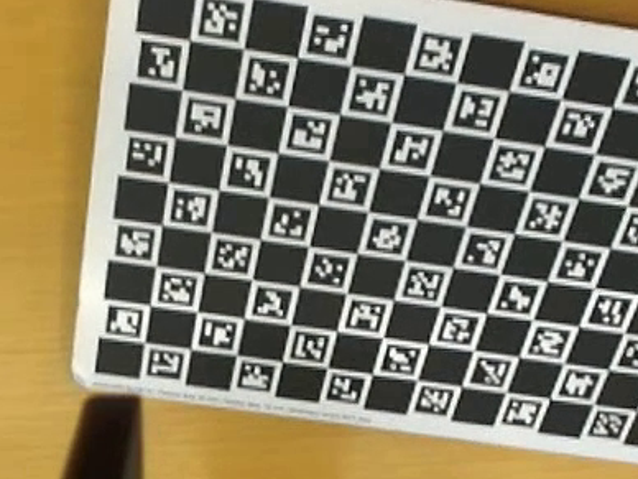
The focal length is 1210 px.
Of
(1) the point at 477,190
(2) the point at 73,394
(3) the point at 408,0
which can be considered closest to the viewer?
(3) the point at 408,0

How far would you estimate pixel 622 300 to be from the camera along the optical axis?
510 mm

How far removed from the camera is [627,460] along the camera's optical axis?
559mm

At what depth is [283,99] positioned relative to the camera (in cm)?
45.5

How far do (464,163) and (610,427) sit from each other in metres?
0.15

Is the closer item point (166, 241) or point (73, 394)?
point (166, 241)

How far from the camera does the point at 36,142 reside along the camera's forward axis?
0.48 metres

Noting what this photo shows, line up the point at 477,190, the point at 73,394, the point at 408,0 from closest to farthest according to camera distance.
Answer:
the point at 408,0 < the point at 477,190 < the point at 73,394

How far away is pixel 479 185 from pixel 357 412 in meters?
0.12

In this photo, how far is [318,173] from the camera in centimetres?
47.4

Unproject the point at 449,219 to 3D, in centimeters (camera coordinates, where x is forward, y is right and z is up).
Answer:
(48.7, 5.2, 0.8)

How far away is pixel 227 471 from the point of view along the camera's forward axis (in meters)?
0.56

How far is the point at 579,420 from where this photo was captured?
54.5 centimetres

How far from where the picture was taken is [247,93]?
453mm

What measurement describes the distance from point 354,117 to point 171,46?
7.4 centimetres

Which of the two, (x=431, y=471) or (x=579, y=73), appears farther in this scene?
(x=431, y=471)

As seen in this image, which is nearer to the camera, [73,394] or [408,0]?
[408,0]

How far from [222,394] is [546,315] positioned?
14.4 centimetres

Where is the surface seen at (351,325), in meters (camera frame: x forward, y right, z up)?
(0.514, 0.013, -0.037)

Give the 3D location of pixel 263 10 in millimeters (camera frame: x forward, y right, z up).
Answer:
(436, -20, 82)

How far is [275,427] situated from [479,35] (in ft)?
0.68

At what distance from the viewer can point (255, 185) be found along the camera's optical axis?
18.72 inches

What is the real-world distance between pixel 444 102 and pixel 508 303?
0.324ft
